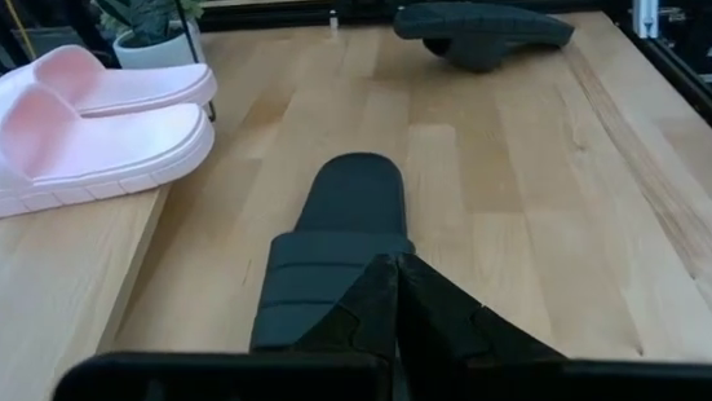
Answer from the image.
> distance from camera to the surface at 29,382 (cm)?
~20.6 centimeters
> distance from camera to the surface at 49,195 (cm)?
~30.3 centimeters
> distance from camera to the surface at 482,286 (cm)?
~28.2 centimeters
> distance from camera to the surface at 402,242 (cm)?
~23.8 centimeters
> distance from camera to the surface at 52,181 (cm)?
~29.8 centimeters
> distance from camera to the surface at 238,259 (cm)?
~31.7 centimeters
